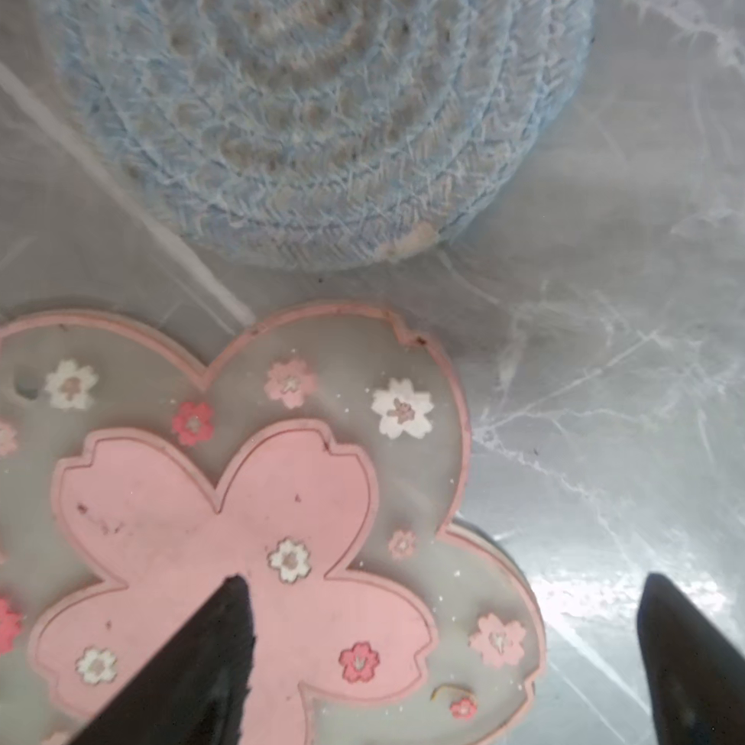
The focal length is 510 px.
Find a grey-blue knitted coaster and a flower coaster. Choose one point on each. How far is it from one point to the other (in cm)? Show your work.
Grey-blue knitted coaster: pixel (320, 34), depth ≈ 10.1 cm
Flower coaster: pixel (147, 473), depth ≈ 12.3 cm
Difference across the image ≈ 9.9 cm
Depth difference = 12.3 − 10.1 = 2.2 cm
Total distance = √(difference across the image² + depth difference²) = √(9.9² + 2.2²) = 10.1 cm
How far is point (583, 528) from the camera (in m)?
0.129
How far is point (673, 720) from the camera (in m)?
0.082
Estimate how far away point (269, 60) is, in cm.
10.2
